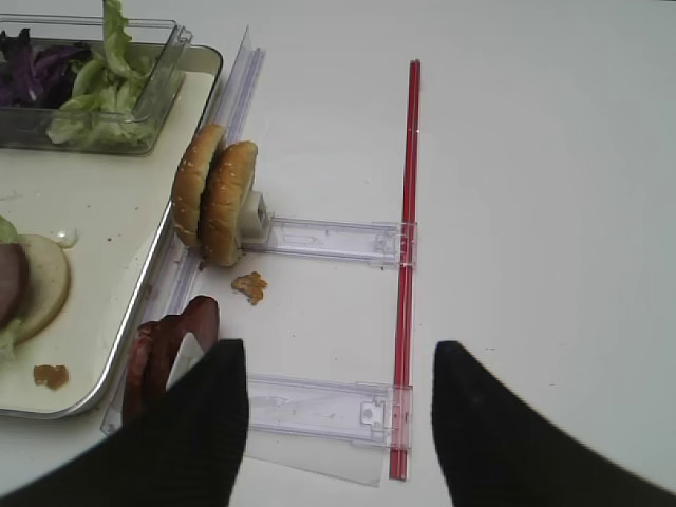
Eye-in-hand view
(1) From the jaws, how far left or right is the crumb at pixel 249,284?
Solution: left by 7 centimetres
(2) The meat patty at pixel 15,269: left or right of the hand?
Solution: left
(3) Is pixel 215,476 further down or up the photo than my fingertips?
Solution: down
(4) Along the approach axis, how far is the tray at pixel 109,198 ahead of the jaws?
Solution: approximately 31 centimetres
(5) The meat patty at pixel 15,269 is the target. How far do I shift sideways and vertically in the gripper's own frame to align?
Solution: left by 21 centimetres, down by 7 centimetres
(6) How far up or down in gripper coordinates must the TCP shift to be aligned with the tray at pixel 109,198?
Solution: down by 5 centimetres
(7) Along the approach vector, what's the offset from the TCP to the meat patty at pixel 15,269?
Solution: approximately 21 centimetres
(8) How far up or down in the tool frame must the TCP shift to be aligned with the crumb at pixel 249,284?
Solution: down by 10 centimetres
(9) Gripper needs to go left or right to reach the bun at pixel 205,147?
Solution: left
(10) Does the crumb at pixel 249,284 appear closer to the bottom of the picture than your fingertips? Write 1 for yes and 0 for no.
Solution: 0
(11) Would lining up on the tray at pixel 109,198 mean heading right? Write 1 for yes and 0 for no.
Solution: 0
